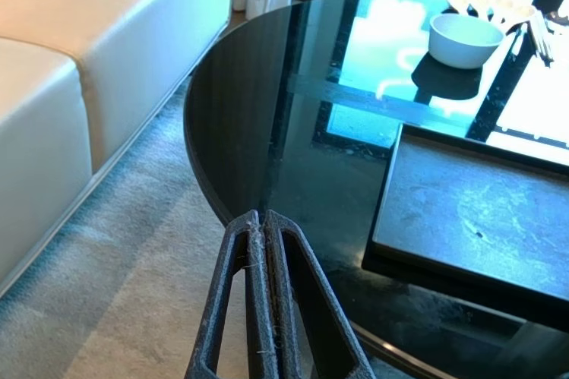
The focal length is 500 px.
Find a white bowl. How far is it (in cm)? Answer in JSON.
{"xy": [463, 36], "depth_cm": 85.1}
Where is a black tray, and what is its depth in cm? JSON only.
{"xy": [548, 241], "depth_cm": 53.5}
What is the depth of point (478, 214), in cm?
55.8
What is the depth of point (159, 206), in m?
1.193
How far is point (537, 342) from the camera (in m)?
0.454
